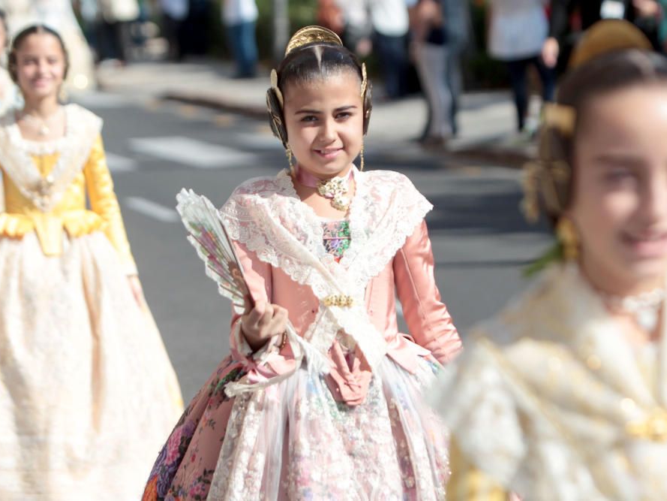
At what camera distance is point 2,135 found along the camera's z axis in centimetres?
586

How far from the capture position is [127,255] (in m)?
5.98

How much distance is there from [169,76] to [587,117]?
80.6 feet

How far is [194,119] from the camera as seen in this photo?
67.0ft

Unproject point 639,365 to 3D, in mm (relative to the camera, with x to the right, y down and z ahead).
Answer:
(521, 196, 2537)

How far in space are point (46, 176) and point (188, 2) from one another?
22.6m

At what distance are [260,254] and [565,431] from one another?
1834 millimetres

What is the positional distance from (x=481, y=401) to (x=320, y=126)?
173 cm

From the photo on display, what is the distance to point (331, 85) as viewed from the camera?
13.7 ft

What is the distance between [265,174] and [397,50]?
17.3ft

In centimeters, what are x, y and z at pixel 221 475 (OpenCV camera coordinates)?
(-31, 62, 410)

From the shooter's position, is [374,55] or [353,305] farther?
[374,55]

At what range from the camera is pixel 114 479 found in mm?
5836

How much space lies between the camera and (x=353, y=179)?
4.39 meters

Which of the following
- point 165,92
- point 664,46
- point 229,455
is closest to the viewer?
point 229,455

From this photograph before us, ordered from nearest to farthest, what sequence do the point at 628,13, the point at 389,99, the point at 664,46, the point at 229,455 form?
the point at 229,455 < the point at 628,13 < the point at 664,46 < the point at 389,99

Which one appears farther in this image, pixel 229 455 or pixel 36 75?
pixel 36 75

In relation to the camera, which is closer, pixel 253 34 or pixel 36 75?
pixel 36 75

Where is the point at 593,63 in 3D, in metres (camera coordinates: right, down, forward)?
(0.45, -0.32, 2.56)

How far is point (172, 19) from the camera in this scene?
94.0 feet

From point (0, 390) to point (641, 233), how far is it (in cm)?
385

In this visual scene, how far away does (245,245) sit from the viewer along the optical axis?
4.26 meters

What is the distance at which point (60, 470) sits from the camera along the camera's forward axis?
18.9 feet
